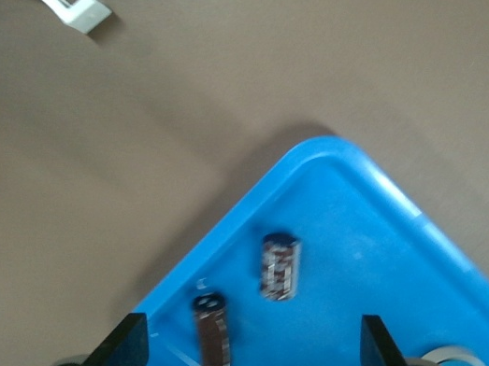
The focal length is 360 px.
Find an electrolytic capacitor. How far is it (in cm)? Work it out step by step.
Location: (280, 249)
Endpoints: (277, 300), (282, 233)
Span in pixels = √((282 − 277)² + (300 − 233)²) = 67 px
Real span ≈ 5.1 cm
Depth = focal length × real span ÷ span in pixels = 360 × 5.1 ÷ 67 = 27.4 cm
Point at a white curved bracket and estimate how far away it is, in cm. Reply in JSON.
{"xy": [88, 11], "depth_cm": 23.0}
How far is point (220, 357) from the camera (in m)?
0.30
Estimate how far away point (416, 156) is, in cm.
28.0
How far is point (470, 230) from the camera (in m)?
0.30
